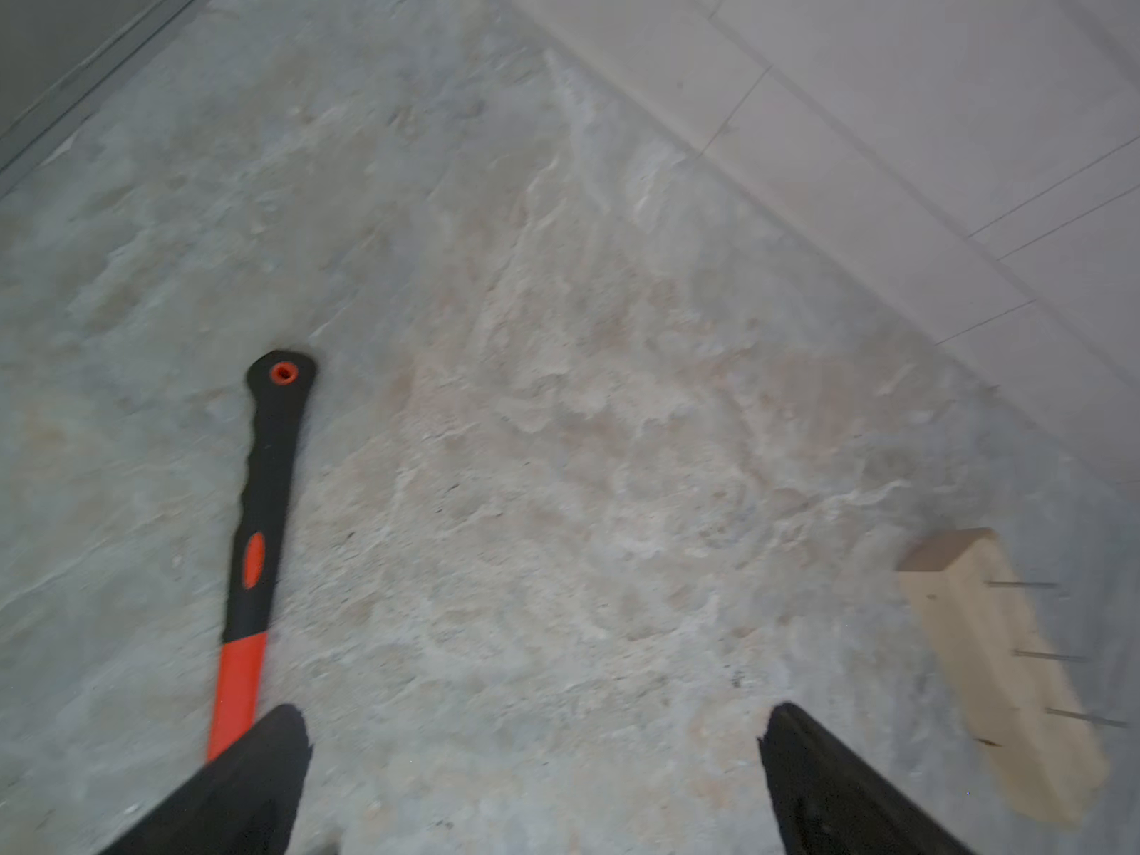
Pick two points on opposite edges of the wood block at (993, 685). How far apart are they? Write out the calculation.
Real size: about 7.8 cm
Edges: (959, 702), (1047, 660)
Size in pixels = sqrt((1047 - 959)^2 + (702 - 660)^2) = 98 px
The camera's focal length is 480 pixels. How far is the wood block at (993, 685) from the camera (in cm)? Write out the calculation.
Depth = focal length * real size / size in pixels = 480 * 7.8 / 98 = 38.2 cm
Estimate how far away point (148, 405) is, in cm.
25.2
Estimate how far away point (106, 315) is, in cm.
25.5
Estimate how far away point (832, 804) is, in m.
0.073
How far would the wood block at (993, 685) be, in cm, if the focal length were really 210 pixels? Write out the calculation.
Depth = focal length * real size / size in pixels = 210 * 7.8 / 98 = 16.7 cm
